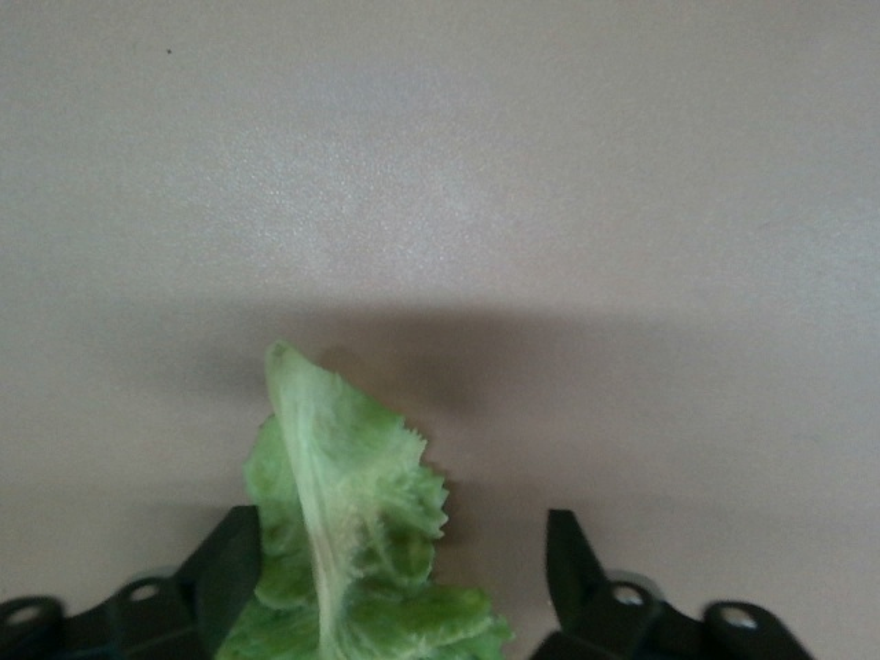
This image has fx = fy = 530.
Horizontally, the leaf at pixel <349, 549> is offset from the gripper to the left.
